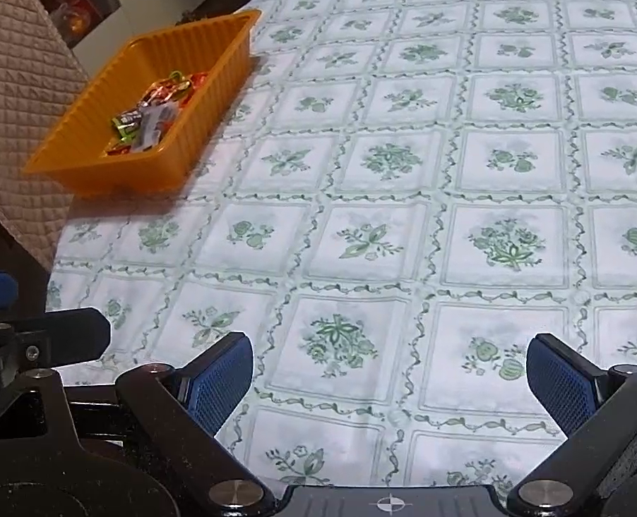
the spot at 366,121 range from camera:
484 millimetres
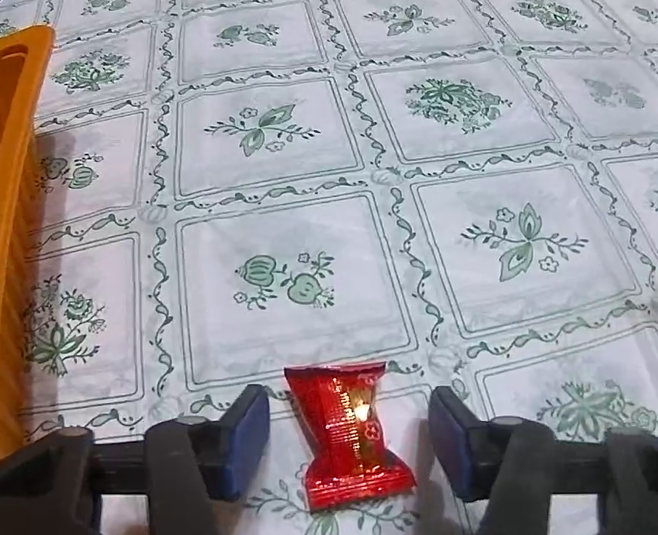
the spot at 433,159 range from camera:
240 millimetres
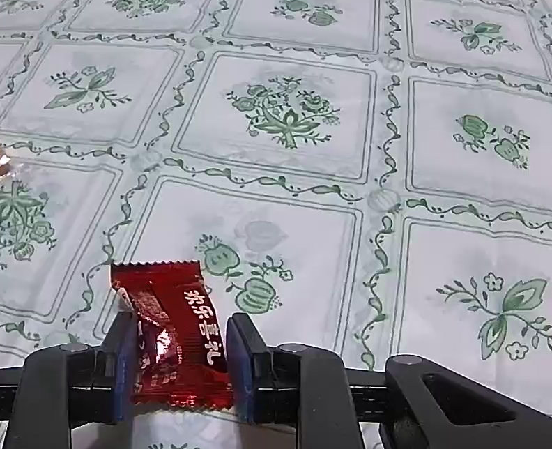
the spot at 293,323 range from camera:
177 millimetres
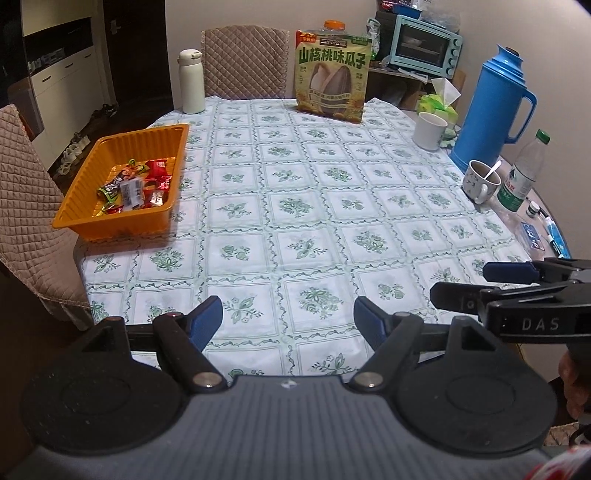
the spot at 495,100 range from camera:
443 millimetres
